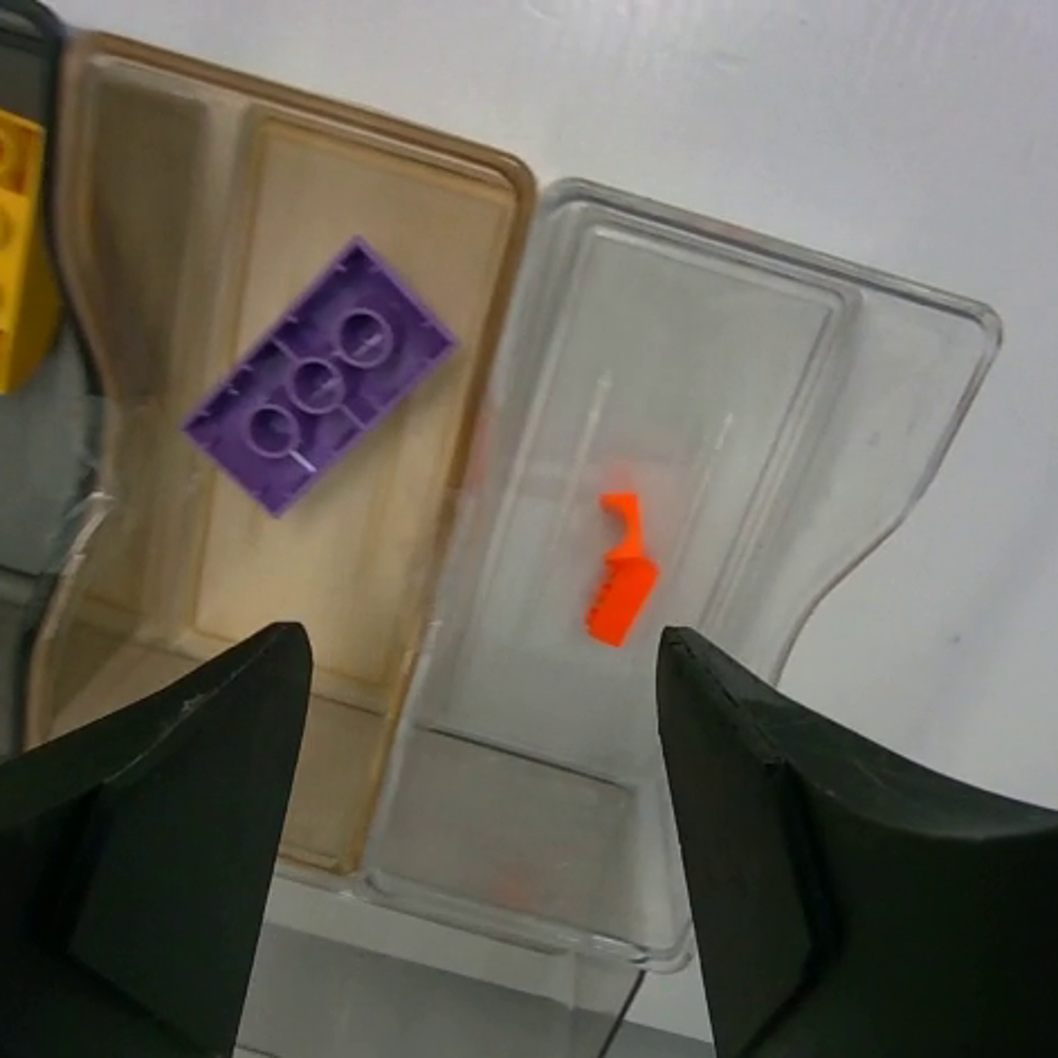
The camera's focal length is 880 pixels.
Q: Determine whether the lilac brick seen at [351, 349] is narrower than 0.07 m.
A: yes
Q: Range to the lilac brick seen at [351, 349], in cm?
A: 20
